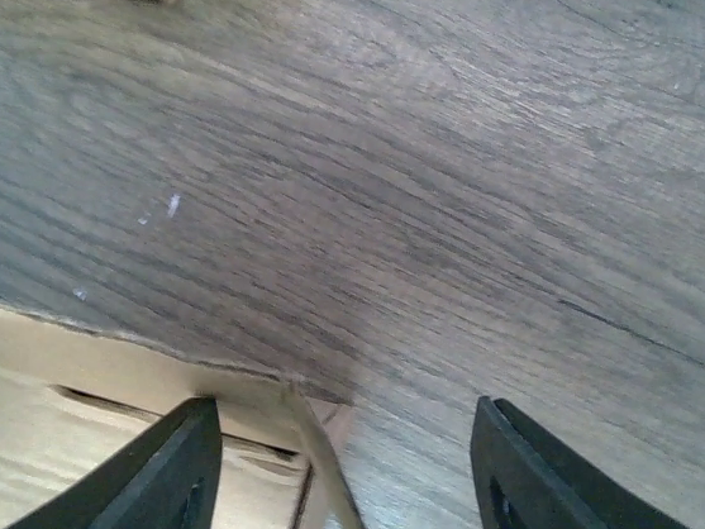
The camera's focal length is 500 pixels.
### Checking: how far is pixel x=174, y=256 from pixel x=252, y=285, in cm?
Around 4.3 centimeters, point to point.

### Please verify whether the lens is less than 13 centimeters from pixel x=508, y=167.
no

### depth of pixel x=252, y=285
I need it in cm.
23.6 centimeters or so.

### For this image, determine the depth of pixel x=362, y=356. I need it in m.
It's 0.227 meters away.

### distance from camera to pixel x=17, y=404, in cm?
Its depth is about 13.0 centimeters.

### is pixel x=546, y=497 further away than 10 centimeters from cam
no

